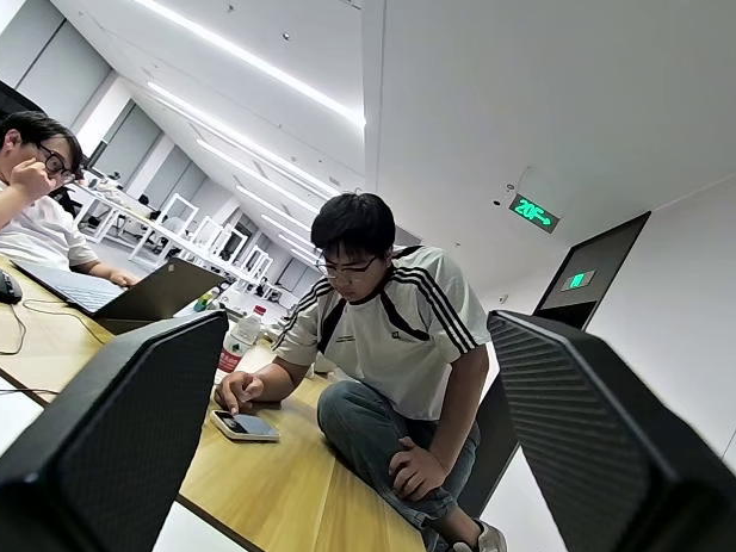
How far is the surface at (224, 495) from me, looking through this camera?
=> 49.0 cm
I need the actual distance from the surface at (85, 379) to the surface at (667, 277), not the on-screen one.
=> 227.4 cm
Please report the distance between the lens and the surface at (611, 365).
=> 6.5 cm
Tell me the distance between the camera and the surface at (583, 358).
=> 6.6 cm
Between the surface at (693, 131) and the surface at (224, 495), how far is it?
=> 234.8 cm
